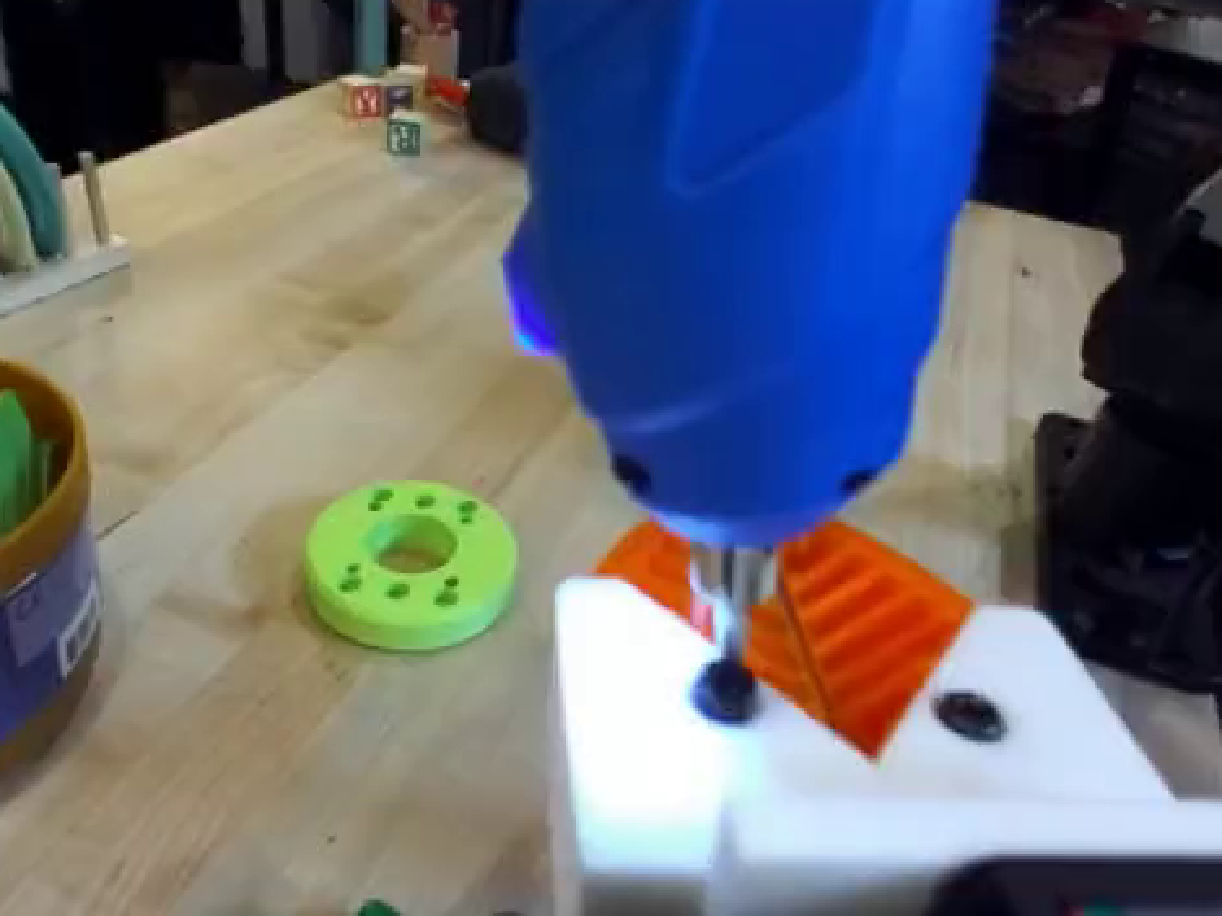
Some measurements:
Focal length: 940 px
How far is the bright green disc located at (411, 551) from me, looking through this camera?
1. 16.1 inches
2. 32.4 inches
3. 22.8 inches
1
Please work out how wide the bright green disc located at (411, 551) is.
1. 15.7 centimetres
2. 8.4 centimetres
2
